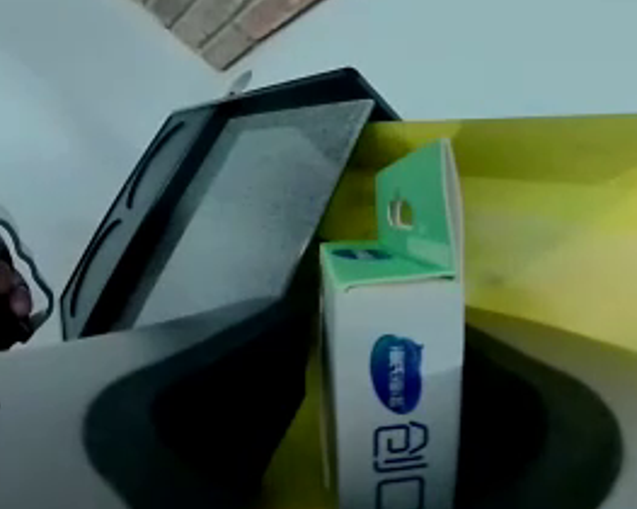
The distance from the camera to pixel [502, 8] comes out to 8 inches.
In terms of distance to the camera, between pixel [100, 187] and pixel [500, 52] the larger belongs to pixel [100, 187].
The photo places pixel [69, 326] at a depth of 10 inches.
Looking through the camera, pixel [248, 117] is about 9 inches away.
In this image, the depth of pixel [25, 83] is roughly 16 inches.
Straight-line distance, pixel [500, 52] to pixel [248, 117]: 7 inches.
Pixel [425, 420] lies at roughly 3 inches from the camera.
